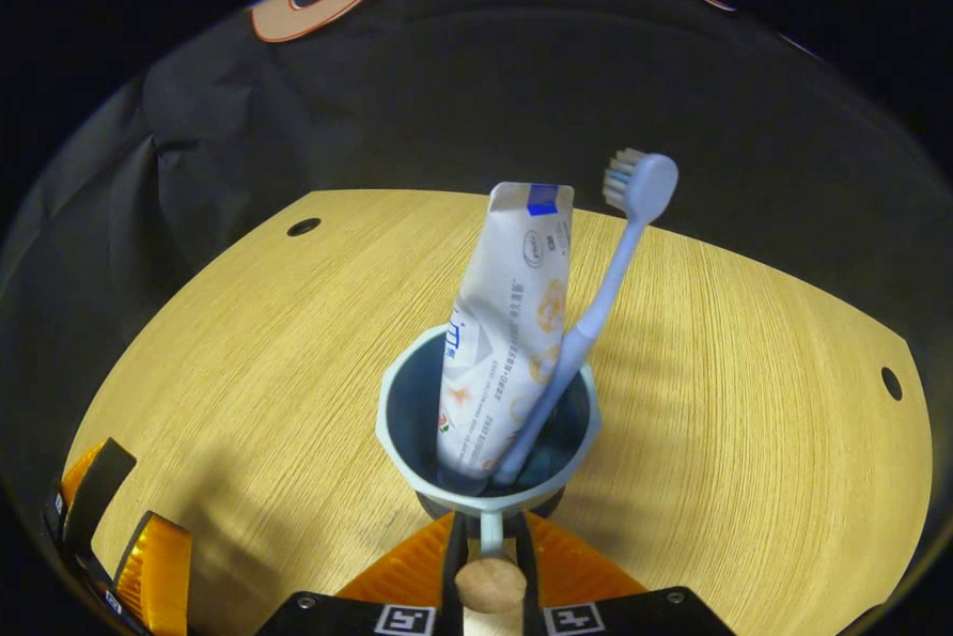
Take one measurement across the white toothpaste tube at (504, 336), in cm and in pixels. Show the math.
Real size ≈ 3.5 cm
Opposite edges: (449, 322), (558, 350)
Apparent size = √((558 − 449)² + (350 − 322)²) = 113 px
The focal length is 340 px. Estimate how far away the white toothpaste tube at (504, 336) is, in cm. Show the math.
Distance from the camera = focal length × real size / apparent size = 340 × 3.5 / 113 = 10.5 cm
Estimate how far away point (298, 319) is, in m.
0.333
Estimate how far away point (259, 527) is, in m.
0.202
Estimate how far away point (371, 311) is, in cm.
32.8
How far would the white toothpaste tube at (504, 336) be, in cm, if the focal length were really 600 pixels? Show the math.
Distance from the camera = focal length × real size / apparent size = 600 × 3.5 / 113 = 18.6 cm
